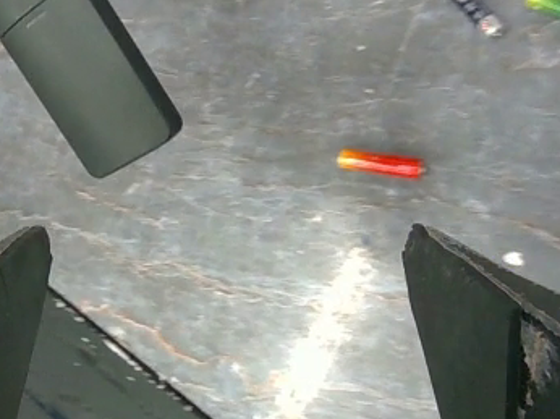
How far are the pincers' tips from the yellow-green battery seen at [547, 2], in inches? Roughly is fine. Spell it out. -> Nine inches
